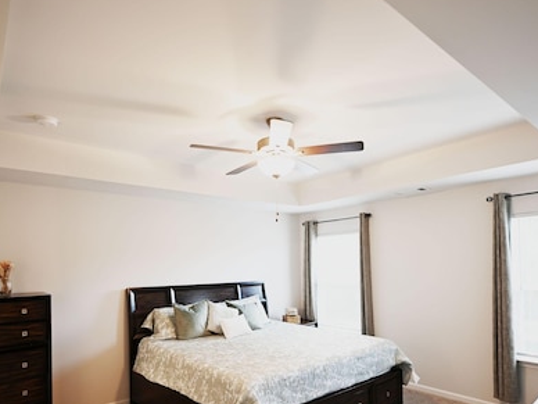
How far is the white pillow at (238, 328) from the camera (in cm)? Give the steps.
Edge pixels: (221, 331), (248, 322)
Real size ≈ 31.8 cm
Size in the image = √((248 − 221)² + (331 − 322)²) = 28 px
Focal length ≈ 360 px
Distance from the camera = focal length × real size / size in the image = 360 × 31.8 / 28 = 408.9 cm
